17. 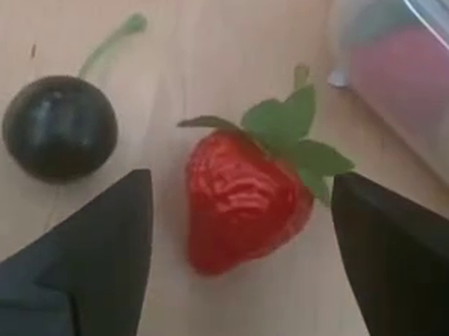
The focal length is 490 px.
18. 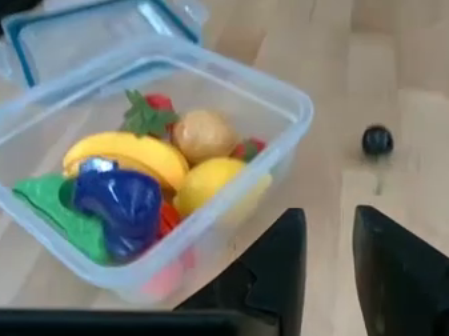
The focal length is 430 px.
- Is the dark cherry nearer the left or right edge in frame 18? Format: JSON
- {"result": "right"}
